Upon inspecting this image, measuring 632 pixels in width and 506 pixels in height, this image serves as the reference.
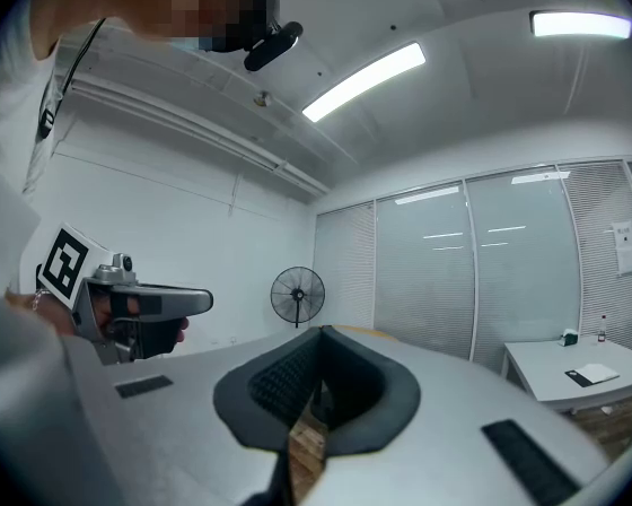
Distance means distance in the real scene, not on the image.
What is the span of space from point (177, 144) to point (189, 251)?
138.7cm

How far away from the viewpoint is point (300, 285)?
2507 mm

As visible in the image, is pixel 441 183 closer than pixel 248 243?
Yes

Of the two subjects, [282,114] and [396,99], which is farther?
[282,114]

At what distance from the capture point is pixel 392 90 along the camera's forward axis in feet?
5.282

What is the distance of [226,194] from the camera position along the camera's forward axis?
6.840 feet

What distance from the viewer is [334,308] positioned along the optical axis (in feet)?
7.801

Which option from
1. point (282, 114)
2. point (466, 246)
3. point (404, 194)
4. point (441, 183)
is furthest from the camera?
point (282, 114)

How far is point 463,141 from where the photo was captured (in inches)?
54.72

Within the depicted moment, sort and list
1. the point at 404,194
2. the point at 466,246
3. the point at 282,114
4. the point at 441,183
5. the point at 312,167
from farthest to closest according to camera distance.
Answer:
the point at 312,167
the point at 282,114
the point at 404,194
the point at 441,183
the point at 466,246

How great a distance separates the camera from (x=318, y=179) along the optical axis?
3.068 m

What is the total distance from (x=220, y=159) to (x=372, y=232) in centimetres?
230.8

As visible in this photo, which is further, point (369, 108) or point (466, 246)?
point (369, 108)

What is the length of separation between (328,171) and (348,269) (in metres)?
1.828

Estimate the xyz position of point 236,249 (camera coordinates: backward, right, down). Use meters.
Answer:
(-2.165, -1.059, -0.046)

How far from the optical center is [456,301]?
1.348 meters

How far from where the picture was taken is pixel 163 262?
1.534m

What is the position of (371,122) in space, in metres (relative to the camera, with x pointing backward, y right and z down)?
(-2.181, 0.867, -2.033)

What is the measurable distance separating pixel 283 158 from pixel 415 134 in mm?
2061

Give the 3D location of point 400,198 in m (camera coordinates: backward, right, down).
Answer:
(-1.932, 1.048, -0.677)

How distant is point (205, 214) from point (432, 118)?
3257 millimetres

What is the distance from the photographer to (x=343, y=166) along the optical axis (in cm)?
268.2

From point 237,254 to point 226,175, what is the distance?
110.6cm
